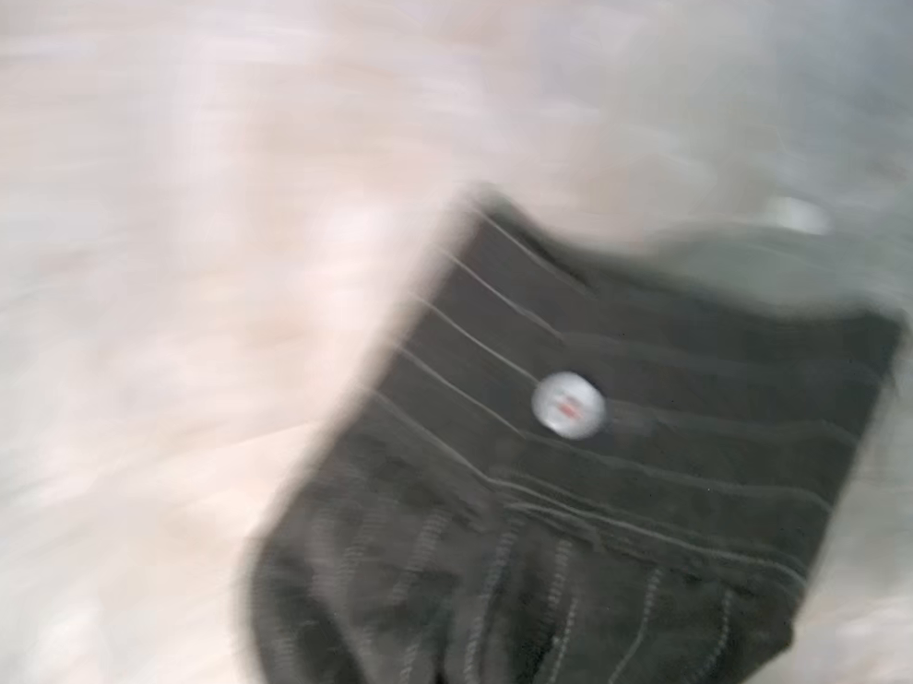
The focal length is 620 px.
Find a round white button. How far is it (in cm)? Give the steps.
Location: (567, 405)
Opposite edges: (536, 384), (600, 425)
Size in pixels = sqrt((600 - 536)**2 + (425 - 384)**2) = 76 px
Actual size ~ 1.7 cm
Depth = focal length * actual size / size in pixels = 620 * 1.7 / 76 = 13.9 cm
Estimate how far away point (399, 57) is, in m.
0.15
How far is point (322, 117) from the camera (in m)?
0.15
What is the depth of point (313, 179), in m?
0.16
